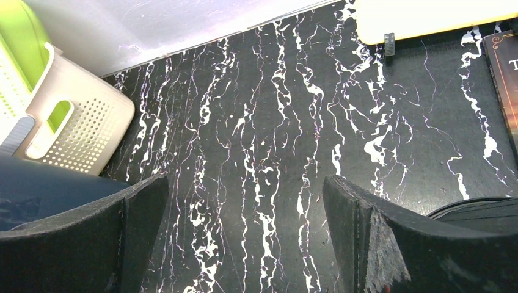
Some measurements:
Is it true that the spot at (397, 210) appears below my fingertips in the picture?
yes
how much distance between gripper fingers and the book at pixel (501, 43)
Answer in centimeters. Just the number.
39.4
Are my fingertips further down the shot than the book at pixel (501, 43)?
yes
